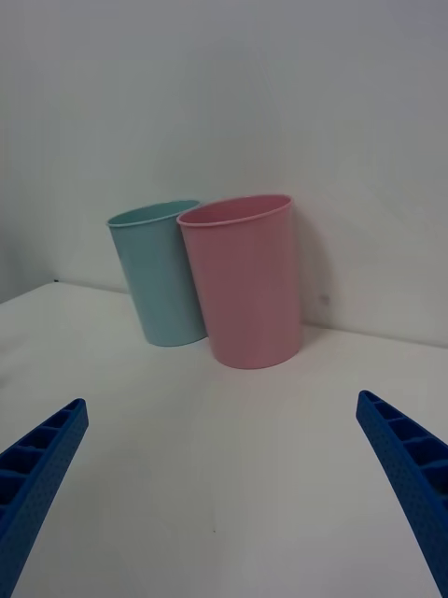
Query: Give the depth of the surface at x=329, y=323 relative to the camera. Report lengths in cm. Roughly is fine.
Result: 61 centimetres
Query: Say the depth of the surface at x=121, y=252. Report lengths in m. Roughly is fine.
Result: 0.59 metres
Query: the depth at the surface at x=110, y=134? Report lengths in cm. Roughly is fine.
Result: 72 centimetres
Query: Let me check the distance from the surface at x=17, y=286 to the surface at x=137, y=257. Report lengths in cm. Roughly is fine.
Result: 85 centimetres
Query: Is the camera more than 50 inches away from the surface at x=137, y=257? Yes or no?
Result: no
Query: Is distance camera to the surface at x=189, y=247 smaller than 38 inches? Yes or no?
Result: yes
